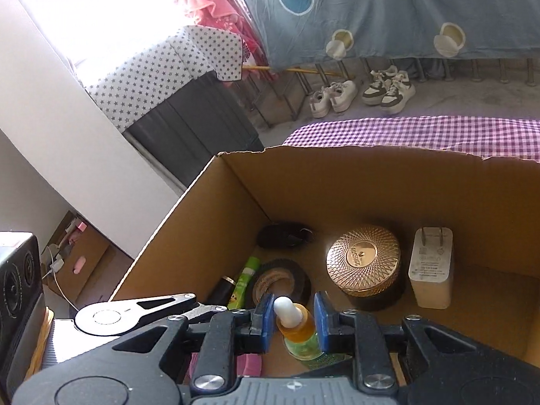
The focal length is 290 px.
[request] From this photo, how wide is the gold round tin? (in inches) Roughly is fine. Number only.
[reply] 2
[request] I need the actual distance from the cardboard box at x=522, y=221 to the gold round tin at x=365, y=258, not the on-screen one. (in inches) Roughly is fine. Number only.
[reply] 4
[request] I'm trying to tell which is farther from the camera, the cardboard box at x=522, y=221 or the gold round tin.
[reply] gold round tin
